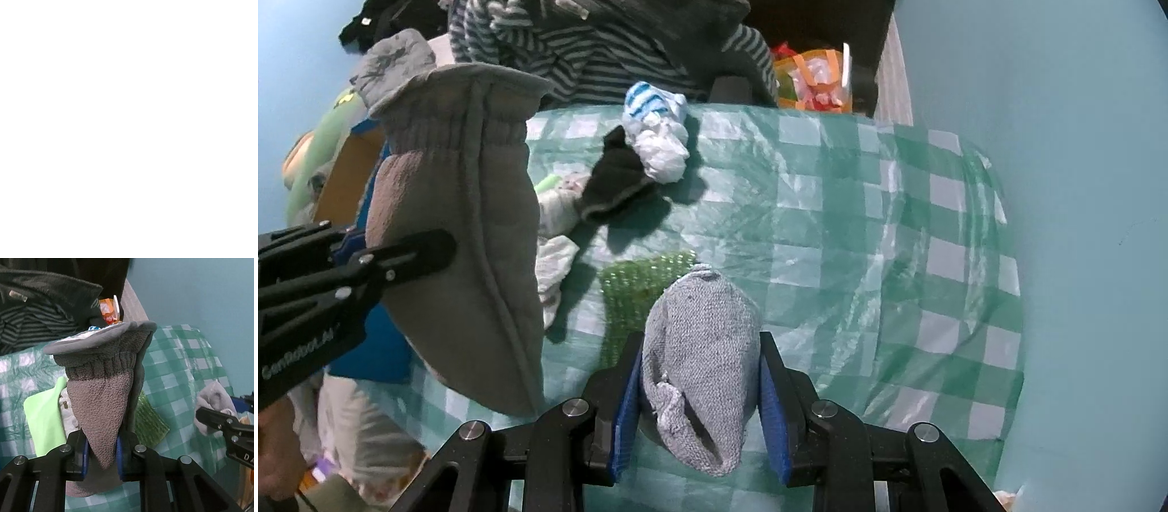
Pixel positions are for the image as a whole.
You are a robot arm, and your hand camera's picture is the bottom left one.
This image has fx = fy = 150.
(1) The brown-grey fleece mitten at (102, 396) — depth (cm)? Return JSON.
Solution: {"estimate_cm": 8.6}
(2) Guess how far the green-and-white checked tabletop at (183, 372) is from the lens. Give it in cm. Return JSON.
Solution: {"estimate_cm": 33.3}
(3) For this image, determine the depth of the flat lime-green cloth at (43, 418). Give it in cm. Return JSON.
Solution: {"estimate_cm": 21.1}
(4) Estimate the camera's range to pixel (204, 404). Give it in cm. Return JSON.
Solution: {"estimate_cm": 16.1}
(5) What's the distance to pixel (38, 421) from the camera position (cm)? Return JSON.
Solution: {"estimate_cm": 21.5}
